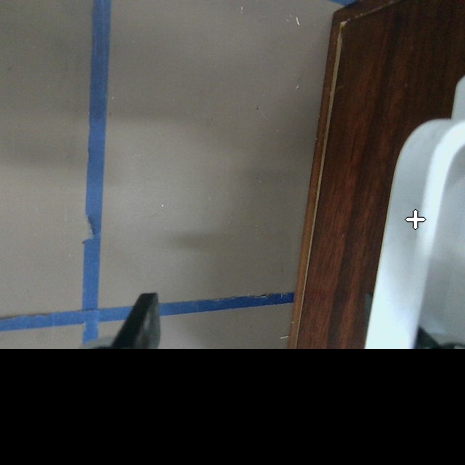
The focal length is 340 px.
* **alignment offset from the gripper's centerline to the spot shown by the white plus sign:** right by 55 mm / up by 45 mm
